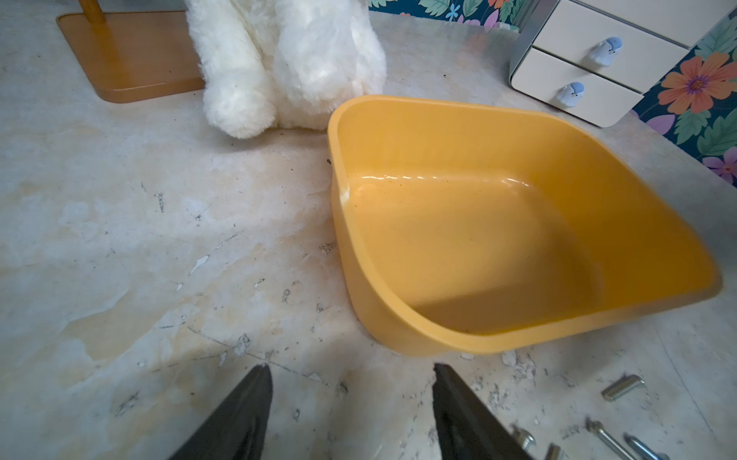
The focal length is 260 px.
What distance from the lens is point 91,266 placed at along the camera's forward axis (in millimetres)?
144

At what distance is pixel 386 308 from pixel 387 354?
0.219 feet

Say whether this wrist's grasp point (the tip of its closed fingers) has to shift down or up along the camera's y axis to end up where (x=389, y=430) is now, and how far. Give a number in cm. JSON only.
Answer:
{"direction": "down", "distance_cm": 4.6}

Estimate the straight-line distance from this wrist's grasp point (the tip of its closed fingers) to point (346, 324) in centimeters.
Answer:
6.2

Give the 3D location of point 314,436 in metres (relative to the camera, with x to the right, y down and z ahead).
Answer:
(-0.021, 0.094, 0.124)

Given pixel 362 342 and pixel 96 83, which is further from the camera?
pixel 96 83

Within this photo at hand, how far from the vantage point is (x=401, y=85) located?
344 mm

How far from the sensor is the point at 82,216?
0.16m

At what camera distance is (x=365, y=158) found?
21.4cm

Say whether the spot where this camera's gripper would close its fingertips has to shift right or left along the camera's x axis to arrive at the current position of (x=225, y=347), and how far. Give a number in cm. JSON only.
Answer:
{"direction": "left", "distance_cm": 7.0}

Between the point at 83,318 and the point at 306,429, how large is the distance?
12.4 centimetres

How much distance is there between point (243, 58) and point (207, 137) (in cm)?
7.5

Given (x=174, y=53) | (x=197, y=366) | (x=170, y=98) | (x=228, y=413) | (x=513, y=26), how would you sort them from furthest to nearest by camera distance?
(x=513, y=26) → (x=174, y=53) → (x=170, y=98) → (x=197, y=366) → (x=228, y=413)

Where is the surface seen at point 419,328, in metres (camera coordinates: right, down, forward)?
(0.022, 0.033, 0.092)

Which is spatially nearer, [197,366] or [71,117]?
[197,366]

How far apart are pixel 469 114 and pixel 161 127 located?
9.87 inches

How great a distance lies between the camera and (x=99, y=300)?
13.5 cm

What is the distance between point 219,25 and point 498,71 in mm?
469

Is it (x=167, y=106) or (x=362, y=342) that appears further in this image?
(x=167, y=106)

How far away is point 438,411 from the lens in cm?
9.1

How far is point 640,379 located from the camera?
0.17m

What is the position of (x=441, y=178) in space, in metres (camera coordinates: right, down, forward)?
(0.080, -0.046, 0.245)

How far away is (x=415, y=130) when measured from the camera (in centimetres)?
20.5

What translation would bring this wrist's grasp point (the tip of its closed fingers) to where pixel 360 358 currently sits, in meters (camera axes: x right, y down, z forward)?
(0.002, 0.019, 0.052)

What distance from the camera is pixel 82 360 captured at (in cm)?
12.1

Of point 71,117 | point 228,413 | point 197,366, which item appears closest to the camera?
point 228,413
